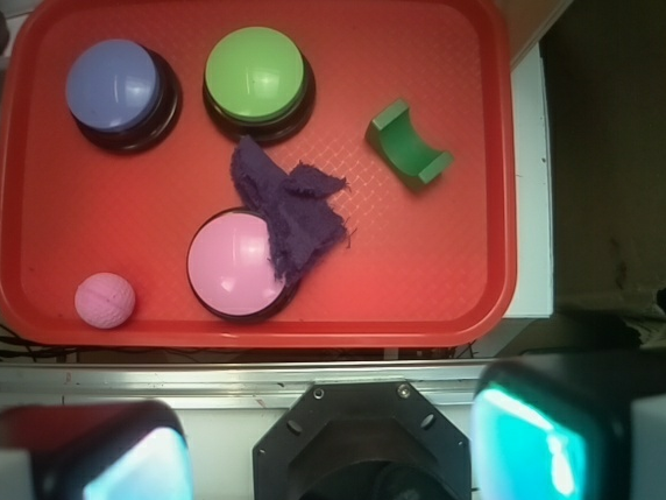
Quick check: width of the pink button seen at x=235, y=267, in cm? approx. 5.9 cm
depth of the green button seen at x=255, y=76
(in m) approx. 0.262 m
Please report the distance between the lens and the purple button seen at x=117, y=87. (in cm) approx. 26.0 cm
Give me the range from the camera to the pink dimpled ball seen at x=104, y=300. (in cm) approx. 26.5 cm
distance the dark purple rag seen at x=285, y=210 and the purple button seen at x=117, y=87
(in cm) approx. 15.1 cm
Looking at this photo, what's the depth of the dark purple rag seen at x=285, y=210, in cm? approx. 25.7 cm
